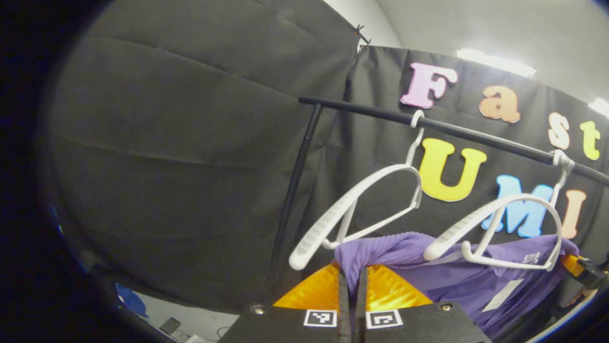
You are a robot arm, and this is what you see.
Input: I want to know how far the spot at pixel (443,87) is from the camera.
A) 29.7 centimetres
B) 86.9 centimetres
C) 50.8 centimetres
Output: B
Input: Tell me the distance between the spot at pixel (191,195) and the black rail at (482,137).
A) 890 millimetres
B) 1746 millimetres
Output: A
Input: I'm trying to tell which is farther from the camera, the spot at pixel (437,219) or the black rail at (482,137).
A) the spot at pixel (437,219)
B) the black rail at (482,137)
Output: A
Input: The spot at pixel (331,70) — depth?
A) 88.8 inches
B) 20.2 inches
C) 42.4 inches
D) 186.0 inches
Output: C
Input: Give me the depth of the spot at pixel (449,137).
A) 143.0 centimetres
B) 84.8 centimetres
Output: B
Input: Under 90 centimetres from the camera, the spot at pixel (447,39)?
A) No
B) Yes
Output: A
